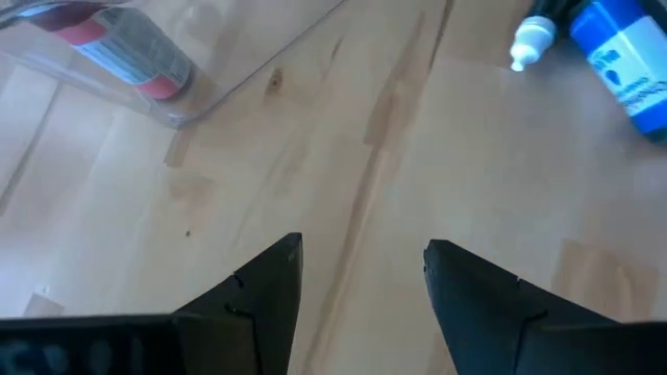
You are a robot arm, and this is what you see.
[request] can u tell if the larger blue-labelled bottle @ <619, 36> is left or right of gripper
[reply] Right, as far as I can tell.
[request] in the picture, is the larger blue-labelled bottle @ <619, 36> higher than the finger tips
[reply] Yes.
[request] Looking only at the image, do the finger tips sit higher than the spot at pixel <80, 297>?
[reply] Yes.
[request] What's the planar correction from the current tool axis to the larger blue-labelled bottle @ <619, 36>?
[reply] It's 4.6 inches to the right and 2.7 inches up.
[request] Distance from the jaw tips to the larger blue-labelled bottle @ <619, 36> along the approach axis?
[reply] Looks like 2.8 inches.
